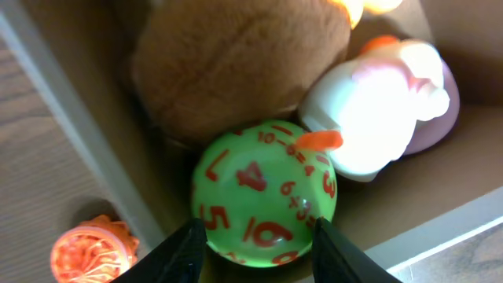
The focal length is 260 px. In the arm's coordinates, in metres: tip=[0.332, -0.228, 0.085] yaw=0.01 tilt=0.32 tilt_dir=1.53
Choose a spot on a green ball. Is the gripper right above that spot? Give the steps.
Green ball: at (264, 188)
Spot straight below the gripper: (250, 232)
Gap right in the picture ~ 0.005 m
Gap up in the picture ~ 0.018 m
Picture right, in the arm's axes = (cos(yaw), sin(yaw)) = (cos(0.01), sin(0.01)) = (1.000, 0.010)
Picture up, in the arm's axes = (-sin(yaw), cos(yaw)) = (-0.010, 1.000)
Move = gap right * picture right + gap up * picture up = 0.005 * (1.000, 0.010) + 0.018 * (-0.010, 1.000) = (0.005, 0.018) m
Goal = tip + move = (0.332, -0.228) + (0.005, 0.018) = (0.337, -0.210) m
Length of the move = sqrt(0.005**2 + 0.018**2) = 0.019 m
Lined up (within 0.02 m)? 0.019 < 0.02, so yes
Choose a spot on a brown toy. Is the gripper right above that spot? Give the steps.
Brown toy: at (233, 57)
Spot straight below the gripper: (250, 232)
Gap right in the picture ~ -0.007 m
Gap up in the picture ~ 0.065 m
Picture right, in the arm's axes = (cos(yaw), sin(yaw)) = (cos(0.01), sin(0.01)) = (1.000, 0.010)
Picture up, in the arm's axes = (-sin(yaw), cos(yaw)) = (-0.010, 1.000)
Move = gap right * picture right + gap up * picture up = -0.007 * (1.000, 0.010) + 0.065 * (-0.010, 1.000) = (-0.008, 0.065) m
Goal = tip + move = (0.332, -0.228) + (-0.008, 0.065) = (0.324, -0.163) m
Length of the move = sqrt((-0.008)**2 + 0.065**2) = 0.065 m
Lined up (within 0.02 m)? 0.065 >= 0.02, so no
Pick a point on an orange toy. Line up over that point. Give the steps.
Orange toy: at (93, 252)
Spot straight below the gripper: (250, 232)
Gap right in the picture ~ -0.105 m
Gap up in the picture ~ -0.052 m
Picture right, in the arm's axes = (cos(yaw), sin(yaw)) = (cos(0.01), sin(0.01)) = (1.000, 0.010)
Picture up, in the arm's axes = (-sin(yaw), cos(yaw)) = (-0.010, 1.000)
Move = gap right * picture right + gap up * picture up = -0.105 * (1.000, 0.010) + (-0.052) * (-0.010, 1.000) = (-0.104, -0.053) m
Goal = tip + move = (0.332, -0.228) + (-0.104, -0.053) = (0.228, -0.281) m
Length of the move = sqrt((-0.104)**2 + (-0.053)**2) = 0.117 m
Lined up before moving (within 0.02 m)? 0.117 >= 0.02, so no
